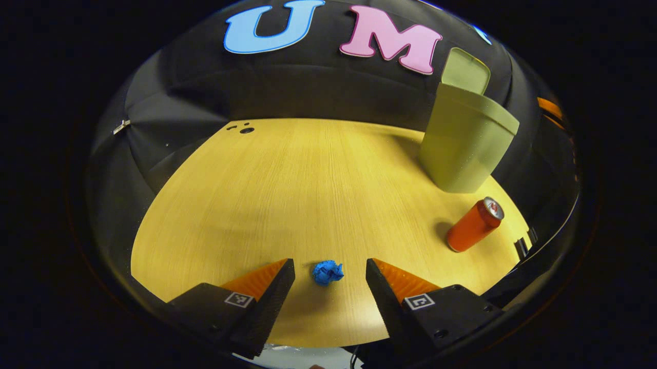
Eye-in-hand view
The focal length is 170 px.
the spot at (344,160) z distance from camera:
401 mm
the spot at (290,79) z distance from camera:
424 mm
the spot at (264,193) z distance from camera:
288 mm
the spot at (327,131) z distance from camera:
530 mm
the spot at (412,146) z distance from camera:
528 mm
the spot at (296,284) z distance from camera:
173 mm
